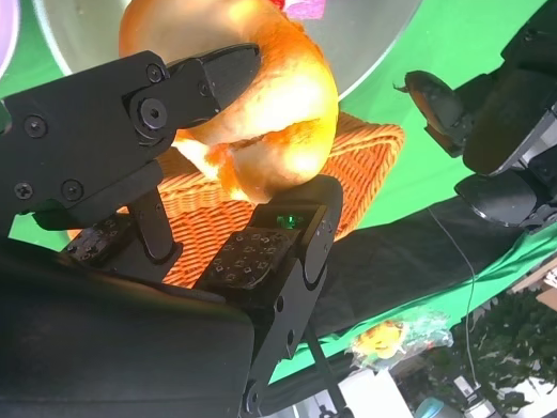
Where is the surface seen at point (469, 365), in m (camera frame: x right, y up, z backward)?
(0.530, -0.433, -1.154)

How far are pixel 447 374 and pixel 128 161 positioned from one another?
1.250m

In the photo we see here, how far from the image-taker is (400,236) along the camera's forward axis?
3.509 feet

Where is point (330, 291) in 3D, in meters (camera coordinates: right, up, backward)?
(0.120, -0.190, -0.961)

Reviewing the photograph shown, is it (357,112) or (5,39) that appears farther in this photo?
(357,112)

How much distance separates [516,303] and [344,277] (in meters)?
3.557

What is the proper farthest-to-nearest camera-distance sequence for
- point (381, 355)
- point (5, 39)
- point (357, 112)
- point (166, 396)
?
1. point (381, 355)
2. point (357, 112)
3. point (5, 39)
4. point (166, 396)

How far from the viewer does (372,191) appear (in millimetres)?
442

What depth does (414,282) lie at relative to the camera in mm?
1016

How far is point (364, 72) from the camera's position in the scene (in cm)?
27.1

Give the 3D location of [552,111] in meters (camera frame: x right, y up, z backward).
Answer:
(0.113, 0.040, -0.175)

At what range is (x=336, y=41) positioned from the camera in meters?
0.280

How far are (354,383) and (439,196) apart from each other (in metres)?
1.292

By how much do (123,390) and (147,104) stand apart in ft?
0.224

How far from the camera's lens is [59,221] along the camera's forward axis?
9.7 cm

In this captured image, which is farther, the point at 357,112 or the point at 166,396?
the point at 357,112

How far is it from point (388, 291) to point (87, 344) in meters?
0.985

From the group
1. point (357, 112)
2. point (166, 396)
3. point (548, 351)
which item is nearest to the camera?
point (166, 396)

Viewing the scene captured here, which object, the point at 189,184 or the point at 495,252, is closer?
the point at 189,184

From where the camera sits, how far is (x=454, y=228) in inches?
42.93

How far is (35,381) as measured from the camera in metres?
0.062

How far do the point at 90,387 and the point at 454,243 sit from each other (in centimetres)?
111.5

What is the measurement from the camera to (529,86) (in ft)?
0.600
